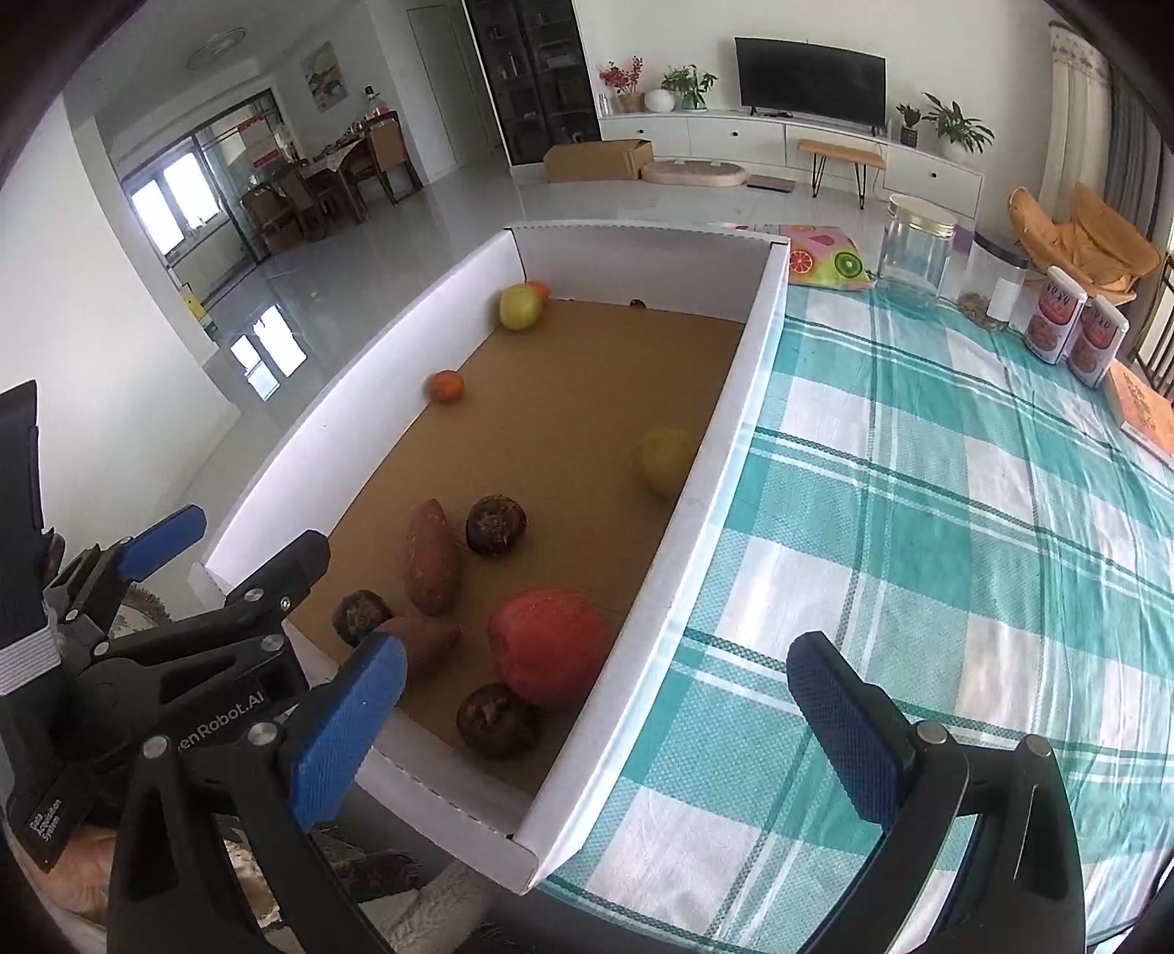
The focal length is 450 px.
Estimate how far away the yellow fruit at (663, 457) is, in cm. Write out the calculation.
True span ~ 4.3 cm
Opposite edges: (651, 489), (675, 428)
Apparent span = sqrt((675 - 651)**2 + (489 - 428)**2) = 66 px
Distance = focal length * true span / apparent span = 450 * 4.3 / 66 = 29.3 cm
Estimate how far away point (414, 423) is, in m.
0.405
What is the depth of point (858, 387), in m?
0.352
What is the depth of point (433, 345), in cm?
39.5
